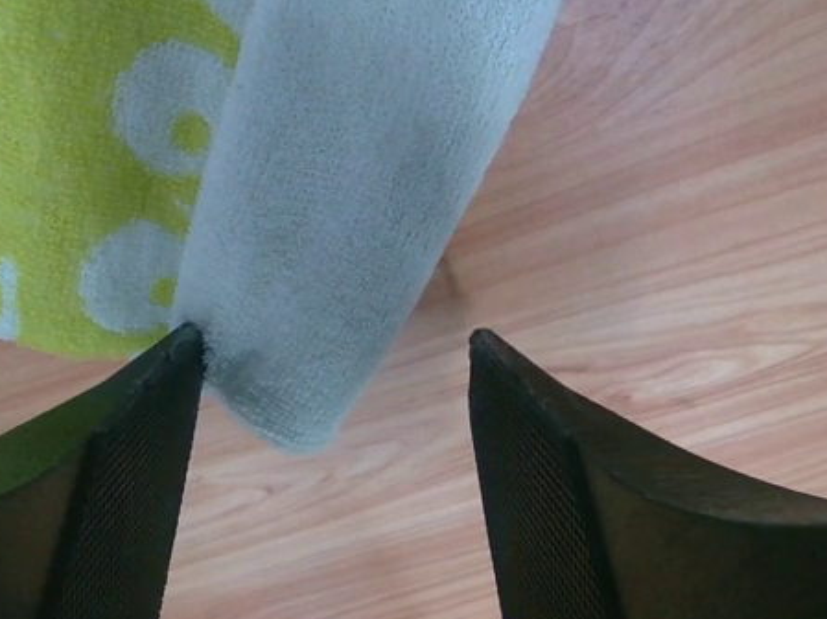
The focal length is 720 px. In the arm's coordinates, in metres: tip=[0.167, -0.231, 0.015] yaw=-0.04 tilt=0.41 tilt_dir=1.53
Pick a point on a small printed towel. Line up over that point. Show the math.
Small printed towel: at (98, 78)
Where the gripper would land: (333, 352)
Gap right in the image: about -0.039 m
Gap up in the image: about 0.057 m
Image right, in the arm's axes = (cos(yaw), sin(yaw)) = (cos(-0.04), sin(-0.04)) = (0.999, -0.040)
Image up, in the arm's axes = (-sin(yaw), cos(yaw)) = (0.040, 0.999)
Move = gap right * image right + gap up * image up = -0.039 * (0.999, -0.040) + 0.057 * (0.040, 0.999) = (-0.037, 0.059) m
New position = tip + move = (0.167, -0.231) + (-0.037, 0.059) = (0.130, -0.172) m
Distance to move = sqrt((-0.037)^2 + 0.059^2) = 0.070 m
Lined up to begin with (within 0.02 m)? 0.070 >= 0.02, so no
